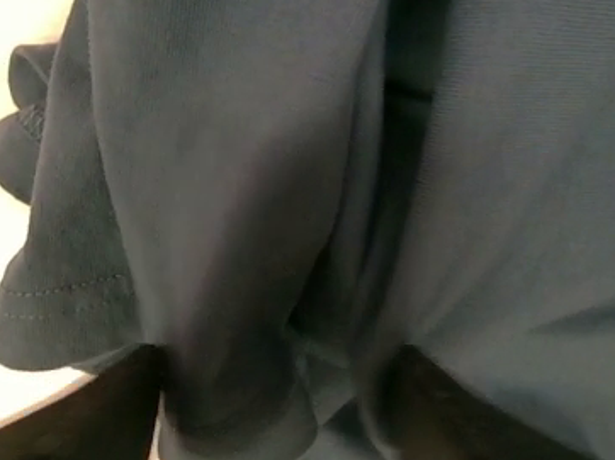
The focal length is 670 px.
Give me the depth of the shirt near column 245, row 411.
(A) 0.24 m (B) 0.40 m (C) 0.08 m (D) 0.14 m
(D)
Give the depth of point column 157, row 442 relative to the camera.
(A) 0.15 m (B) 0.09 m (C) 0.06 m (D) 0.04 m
(A)
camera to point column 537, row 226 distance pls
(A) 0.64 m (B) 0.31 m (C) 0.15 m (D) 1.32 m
(C)
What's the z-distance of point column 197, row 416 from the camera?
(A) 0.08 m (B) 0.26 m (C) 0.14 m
(C)
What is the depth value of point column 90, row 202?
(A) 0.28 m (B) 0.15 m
(B)
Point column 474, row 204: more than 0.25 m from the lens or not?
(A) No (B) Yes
(A)
